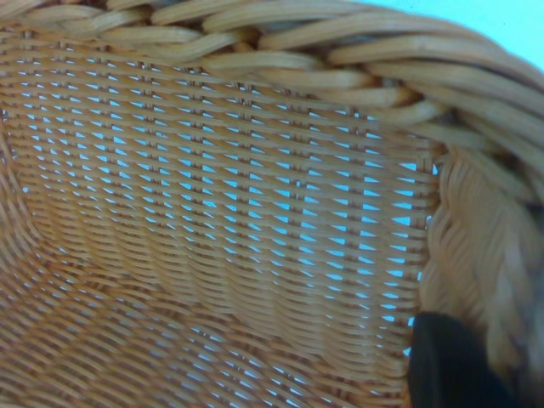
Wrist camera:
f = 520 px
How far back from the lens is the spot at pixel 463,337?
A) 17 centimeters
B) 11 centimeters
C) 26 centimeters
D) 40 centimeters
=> B
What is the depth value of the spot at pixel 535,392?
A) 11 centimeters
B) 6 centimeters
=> A
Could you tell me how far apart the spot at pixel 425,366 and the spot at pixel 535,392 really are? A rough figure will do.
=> 2 centimeters
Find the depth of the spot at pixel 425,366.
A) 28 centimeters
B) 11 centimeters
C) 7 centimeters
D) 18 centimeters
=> B
